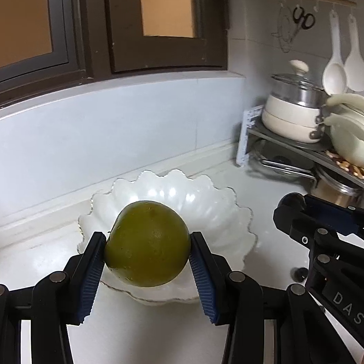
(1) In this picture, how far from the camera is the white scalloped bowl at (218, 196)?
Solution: Roughly 40.7 centimetres from the viewpoint.
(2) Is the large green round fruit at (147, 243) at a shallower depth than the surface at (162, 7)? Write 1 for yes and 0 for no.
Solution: 1
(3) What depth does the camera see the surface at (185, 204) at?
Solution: About 43.3 centimetres from the camera.
